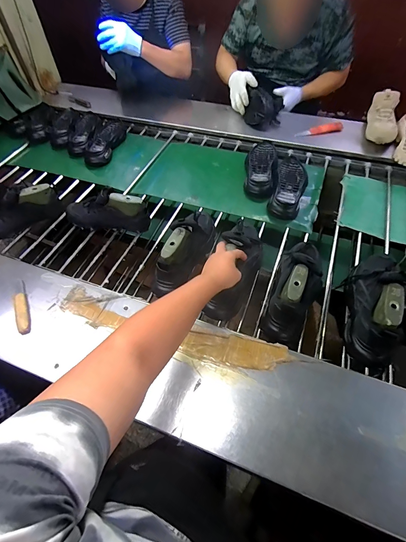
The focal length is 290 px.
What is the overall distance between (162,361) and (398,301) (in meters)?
0.48

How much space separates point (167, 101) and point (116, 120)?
50.1 cm

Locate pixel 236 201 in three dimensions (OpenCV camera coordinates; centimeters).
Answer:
(11.5, -24.3, 101.0)

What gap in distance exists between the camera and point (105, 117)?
4.530 feet

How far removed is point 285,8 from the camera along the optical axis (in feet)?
4.00

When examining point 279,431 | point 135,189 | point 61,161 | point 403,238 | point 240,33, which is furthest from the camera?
point 240,33

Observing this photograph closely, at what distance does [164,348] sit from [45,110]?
62.28 inches

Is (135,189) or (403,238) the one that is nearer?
(403,238)

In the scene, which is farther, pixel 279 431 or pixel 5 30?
pixel 5 30

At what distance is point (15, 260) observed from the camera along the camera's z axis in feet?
2.81

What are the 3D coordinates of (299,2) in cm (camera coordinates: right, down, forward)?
(40.0, -112.1, 120.5)

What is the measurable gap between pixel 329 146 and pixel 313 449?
113.2cm

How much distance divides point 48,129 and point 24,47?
0.47 meters

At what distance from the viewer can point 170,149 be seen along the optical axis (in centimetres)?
122.4

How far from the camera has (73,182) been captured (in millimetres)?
1125

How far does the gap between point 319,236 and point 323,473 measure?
105.7 centimetres

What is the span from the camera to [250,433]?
1.772 feet

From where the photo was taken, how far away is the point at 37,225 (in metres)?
1.00

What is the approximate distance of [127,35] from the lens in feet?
4.06

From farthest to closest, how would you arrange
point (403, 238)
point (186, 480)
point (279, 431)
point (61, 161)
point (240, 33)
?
1. point (240, 33)
2. point (61, 161)
3. point (403, 238)
4. point (186, 480)
5. point (279, 431)

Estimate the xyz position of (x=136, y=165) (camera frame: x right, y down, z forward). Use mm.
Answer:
(-279, -442, 1203)

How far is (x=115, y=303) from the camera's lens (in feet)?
2.40

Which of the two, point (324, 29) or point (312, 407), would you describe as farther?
point (324, 29)
